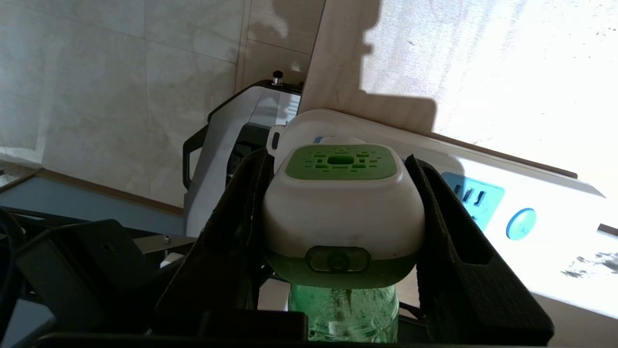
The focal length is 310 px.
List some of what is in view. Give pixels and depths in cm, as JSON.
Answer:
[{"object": "power strip", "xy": [487, 183], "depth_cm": 16.5}]

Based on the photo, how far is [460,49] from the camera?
6.56 inches

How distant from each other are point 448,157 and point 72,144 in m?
1.598

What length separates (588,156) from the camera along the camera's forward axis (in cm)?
18.4

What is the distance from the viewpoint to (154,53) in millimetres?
1067

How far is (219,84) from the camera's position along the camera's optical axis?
107.3 centimetres

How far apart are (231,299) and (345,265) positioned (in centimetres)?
3.1

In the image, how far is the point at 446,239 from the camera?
7.8 cm

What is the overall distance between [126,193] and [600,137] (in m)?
1.603

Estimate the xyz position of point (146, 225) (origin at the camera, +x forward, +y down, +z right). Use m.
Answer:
(1.317, 0.216, -0.697)

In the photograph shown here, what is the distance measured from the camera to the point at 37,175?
1.410 meters

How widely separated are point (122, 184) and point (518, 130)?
5.064 feet

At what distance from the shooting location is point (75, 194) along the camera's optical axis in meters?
1.372

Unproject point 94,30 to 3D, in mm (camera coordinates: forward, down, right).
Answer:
(1072, -502, -751)

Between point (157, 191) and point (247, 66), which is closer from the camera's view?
point (247, 66)

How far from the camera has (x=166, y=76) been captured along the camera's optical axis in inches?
43.17

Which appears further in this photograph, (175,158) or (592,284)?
(175,158)

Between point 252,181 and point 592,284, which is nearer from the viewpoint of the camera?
point 252,181
